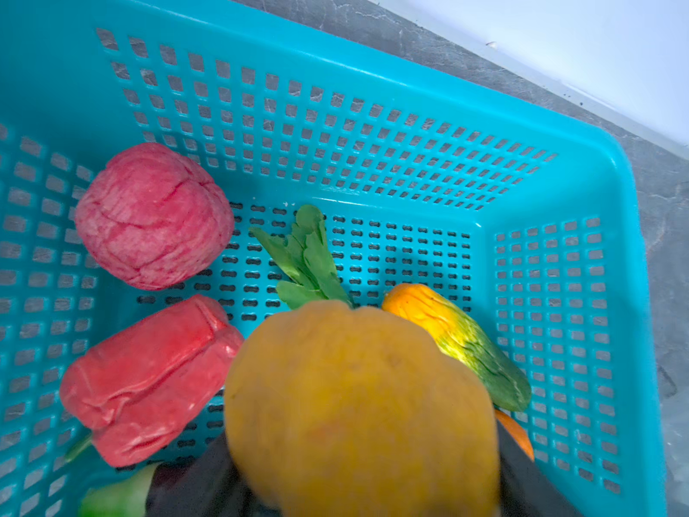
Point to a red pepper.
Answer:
(149, 375)

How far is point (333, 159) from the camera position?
0.190 metres

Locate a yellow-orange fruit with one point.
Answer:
(360, 412)

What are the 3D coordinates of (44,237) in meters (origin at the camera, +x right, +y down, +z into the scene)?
(-0.138, -0.009, 0.141)

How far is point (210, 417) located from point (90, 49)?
188 mm

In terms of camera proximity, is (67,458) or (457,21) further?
(457,21)

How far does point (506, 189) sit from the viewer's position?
0.224 meters

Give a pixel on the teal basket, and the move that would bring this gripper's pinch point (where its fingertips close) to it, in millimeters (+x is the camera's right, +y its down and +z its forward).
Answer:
[343, 134], offset (-4, -117, 74)

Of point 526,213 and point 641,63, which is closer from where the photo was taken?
point 526,213

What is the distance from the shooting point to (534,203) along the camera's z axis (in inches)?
8.82

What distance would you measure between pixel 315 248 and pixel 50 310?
140 millimetres

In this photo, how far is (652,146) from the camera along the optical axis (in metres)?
0.377

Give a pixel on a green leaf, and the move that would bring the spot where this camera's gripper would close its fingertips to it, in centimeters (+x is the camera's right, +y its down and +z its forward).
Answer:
(311,259), offset (-2.7, -4.9, 11.2)

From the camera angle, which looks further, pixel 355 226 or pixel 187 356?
pixel 355 226

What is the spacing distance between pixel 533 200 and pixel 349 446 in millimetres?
235

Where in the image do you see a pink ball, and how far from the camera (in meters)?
(153, 214), 0.137 meters

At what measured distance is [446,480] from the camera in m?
0.061

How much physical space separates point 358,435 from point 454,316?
0.514ft

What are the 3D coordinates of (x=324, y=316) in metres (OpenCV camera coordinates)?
(-0.005, 0.015, 0.078)

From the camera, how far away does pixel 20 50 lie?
0.381 feet

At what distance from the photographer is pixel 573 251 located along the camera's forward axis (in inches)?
7.98

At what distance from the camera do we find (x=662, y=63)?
31.4cm
